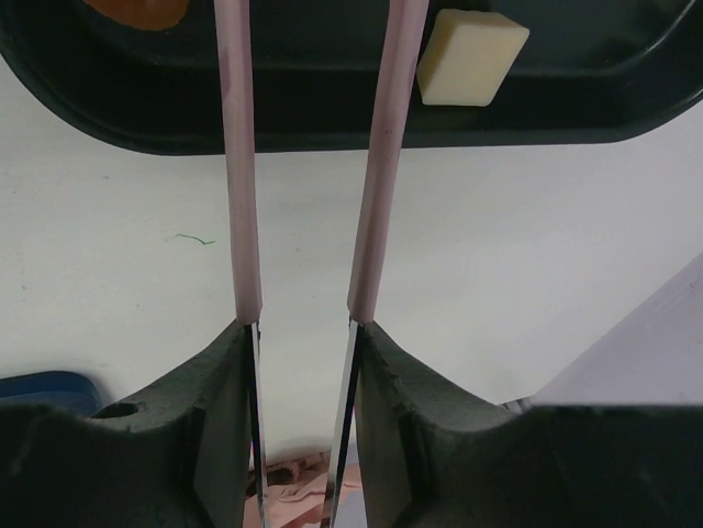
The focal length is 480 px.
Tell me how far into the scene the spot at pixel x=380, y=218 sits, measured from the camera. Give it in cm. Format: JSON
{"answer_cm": 12.5}
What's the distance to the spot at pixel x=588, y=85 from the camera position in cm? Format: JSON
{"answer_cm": 19.7}
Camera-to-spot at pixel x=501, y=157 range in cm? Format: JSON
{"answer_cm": 22.3}
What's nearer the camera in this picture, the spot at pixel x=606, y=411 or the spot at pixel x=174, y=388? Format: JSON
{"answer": "spot at pixel x=606, y=411"}
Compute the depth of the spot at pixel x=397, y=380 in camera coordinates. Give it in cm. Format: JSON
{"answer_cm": 9.0}
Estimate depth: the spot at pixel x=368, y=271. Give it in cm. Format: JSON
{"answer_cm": 13.0}
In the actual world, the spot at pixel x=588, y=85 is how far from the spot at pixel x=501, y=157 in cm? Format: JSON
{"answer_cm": 4.3}
